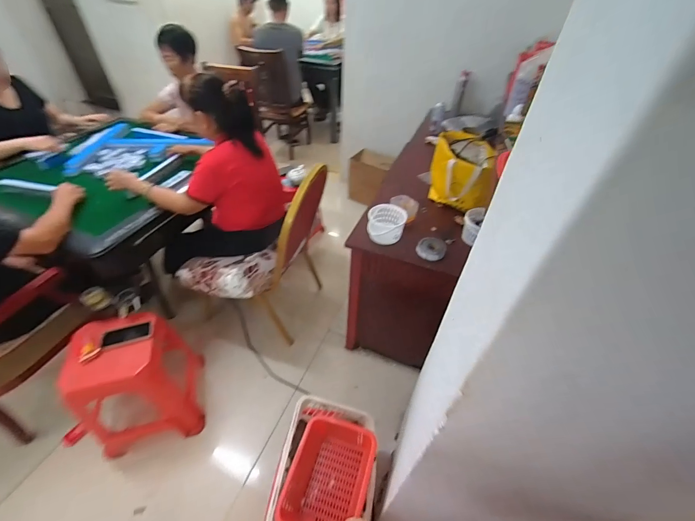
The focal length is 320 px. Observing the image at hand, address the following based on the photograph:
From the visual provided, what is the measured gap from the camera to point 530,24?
164.6 centimetres

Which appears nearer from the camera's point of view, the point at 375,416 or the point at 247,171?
the point at 247,171

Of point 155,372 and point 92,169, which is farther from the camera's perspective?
point 92,169

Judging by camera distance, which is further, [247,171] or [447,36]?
[447,36]

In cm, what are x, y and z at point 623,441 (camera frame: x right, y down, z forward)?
(36.3, 23.8, 41.9)

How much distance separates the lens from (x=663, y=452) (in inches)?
15.01

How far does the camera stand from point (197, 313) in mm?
1840

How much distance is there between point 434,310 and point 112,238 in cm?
124.1

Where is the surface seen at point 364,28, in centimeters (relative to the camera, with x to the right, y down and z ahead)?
(11.7, -160.3, 220.3)

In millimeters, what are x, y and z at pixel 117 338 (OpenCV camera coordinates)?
(-876, 295, 1215)

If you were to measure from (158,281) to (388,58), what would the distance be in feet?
6.97

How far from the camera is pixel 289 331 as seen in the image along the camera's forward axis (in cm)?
173.6

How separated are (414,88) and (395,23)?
417 mm

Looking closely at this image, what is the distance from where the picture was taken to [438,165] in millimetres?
1358

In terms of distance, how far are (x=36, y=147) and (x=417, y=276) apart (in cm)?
190.3

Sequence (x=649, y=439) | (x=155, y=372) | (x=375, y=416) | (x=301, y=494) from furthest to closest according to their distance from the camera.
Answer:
(x=375, y=416) > (x=155, y=372) > (x=301, y=494) > (x=649, y=439)

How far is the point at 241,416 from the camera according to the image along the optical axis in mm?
1530

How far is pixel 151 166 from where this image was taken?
1.55 metres

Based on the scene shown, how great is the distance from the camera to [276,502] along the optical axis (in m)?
0.92

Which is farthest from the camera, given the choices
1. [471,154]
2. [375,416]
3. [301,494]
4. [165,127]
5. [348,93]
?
[348,93]

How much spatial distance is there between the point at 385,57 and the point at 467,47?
0.58m

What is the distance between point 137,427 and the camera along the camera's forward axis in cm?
138.2

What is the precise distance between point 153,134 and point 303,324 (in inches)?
52.59
